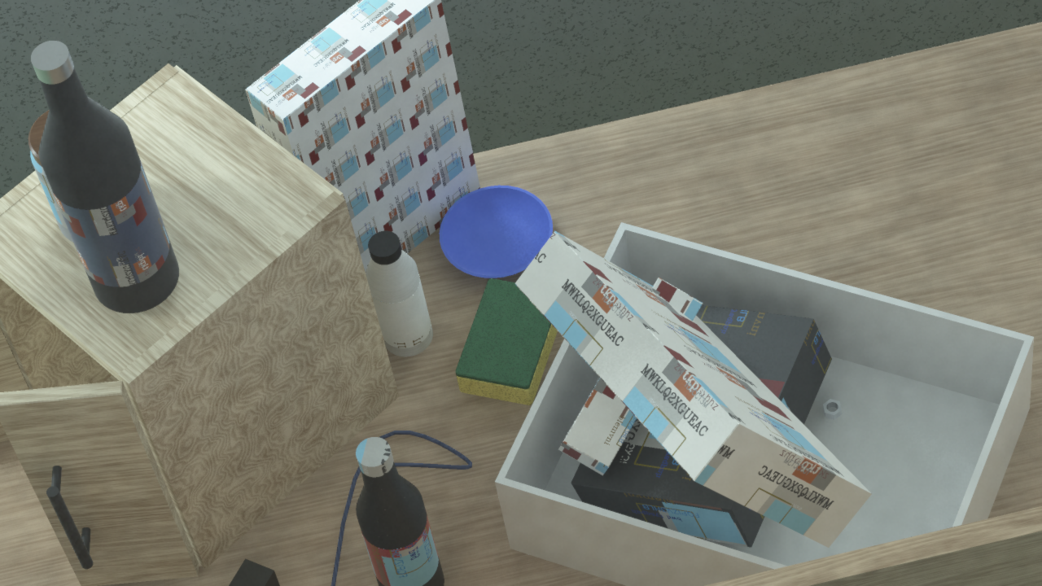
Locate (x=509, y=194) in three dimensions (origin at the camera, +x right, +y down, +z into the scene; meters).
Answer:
(-0.012, -0.098, 2.854)

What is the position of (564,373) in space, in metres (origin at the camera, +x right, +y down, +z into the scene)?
(0.040, 0.074, 2.629)

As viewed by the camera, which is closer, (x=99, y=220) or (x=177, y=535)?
(x=99, y=220)

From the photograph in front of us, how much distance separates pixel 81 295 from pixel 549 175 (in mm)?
595

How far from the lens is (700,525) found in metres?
2.565

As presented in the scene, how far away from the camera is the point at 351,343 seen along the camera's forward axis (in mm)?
2633

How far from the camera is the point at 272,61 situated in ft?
10.167

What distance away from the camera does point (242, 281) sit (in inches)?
96.63

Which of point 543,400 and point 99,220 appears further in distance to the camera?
point 543,400

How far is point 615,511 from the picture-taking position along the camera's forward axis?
8.566 ft

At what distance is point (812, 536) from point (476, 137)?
3.209 ft

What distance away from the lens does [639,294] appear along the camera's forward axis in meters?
2.535

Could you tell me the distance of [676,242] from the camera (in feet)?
8.761

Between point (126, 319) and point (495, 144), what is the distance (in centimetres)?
91.9

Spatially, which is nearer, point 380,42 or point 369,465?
point 369,465

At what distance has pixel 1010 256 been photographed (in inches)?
108.80

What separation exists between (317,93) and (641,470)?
17.63 inches
